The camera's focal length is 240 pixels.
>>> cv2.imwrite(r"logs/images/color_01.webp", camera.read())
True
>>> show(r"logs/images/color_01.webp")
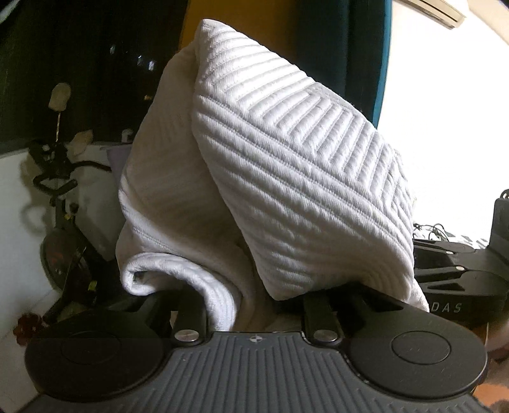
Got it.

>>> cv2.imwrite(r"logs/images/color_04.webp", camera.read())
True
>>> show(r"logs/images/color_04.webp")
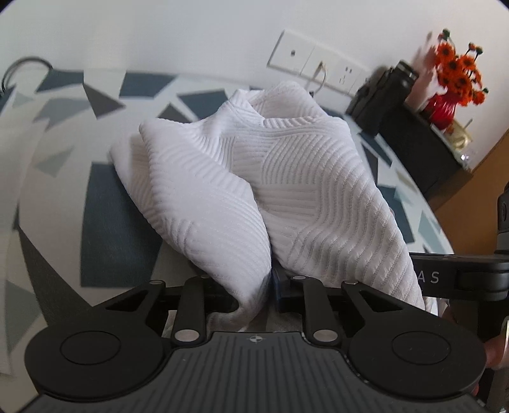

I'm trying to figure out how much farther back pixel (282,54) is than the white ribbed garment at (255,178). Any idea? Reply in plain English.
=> Approximately 29.3 cm.
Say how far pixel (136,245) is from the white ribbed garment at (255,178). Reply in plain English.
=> My estimate is 12.1 cm.
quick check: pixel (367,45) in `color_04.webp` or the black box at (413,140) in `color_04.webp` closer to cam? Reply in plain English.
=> Closer: pixel (367,45) in `color_04.webp`
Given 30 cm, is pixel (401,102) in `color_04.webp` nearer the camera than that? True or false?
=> False
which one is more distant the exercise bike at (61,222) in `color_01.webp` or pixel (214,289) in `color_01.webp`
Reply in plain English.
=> The exercise bike at (61,222) in `color_01.webp` is farther.
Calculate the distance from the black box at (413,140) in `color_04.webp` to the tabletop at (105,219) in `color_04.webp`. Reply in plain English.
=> Estimated: 75.4 cm.
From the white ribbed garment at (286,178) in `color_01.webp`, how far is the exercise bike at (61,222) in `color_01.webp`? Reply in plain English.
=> Around 124.3 cm, point to point.
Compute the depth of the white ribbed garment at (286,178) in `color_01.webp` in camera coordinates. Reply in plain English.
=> Close to 7.0 cm.
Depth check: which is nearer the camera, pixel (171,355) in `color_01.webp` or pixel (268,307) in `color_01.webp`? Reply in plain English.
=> Pretty sure it's pixel (171,355) in `color_01.webp`.
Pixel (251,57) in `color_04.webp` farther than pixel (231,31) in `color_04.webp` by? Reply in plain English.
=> Around 6.1 cm, I think.
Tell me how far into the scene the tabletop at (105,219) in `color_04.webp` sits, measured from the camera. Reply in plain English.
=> It's 19.1 cm away.
